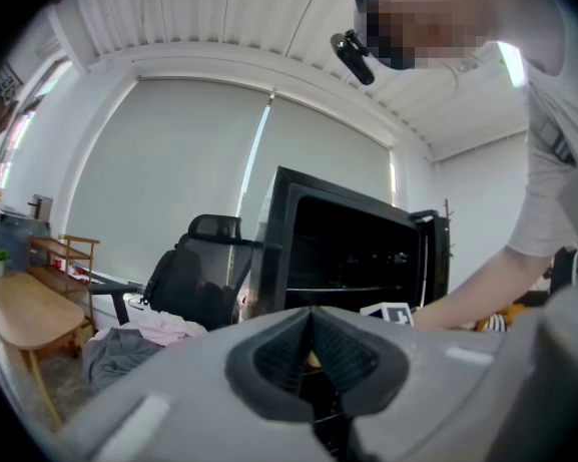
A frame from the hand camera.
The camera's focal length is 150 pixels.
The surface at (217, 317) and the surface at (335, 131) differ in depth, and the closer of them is the surface at (217, 317).
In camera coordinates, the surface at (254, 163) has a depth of 1.22 m.
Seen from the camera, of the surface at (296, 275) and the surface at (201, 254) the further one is the surface at (201, 254).
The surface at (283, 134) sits 1.30 m from the camera.
